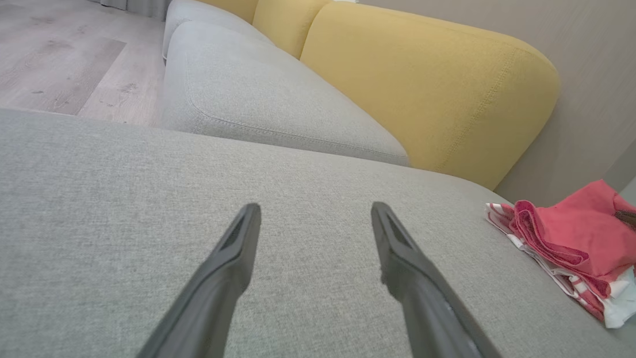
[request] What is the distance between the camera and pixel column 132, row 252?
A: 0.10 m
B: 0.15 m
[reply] B
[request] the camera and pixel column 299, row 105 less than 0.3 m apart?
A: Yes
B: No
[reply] B
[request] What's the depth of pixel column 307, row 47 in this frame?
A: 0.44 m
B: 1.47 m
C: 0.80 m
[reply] B
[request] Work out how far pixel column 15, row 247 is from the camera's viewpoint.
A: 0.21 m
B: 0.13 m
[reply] B
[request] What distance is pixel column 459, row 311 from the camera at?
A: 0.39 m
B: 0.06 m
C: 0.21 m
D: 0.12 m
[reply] B
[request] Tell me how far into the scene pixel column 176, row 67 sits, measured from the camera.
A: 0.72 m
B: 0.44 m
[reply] A
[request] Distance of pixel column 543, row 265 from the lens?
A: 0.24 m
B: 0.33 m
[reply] B
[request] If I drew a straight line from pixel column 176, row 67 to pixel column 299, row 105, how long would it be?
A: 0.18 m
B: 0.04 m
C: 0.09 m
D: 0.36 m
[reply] D
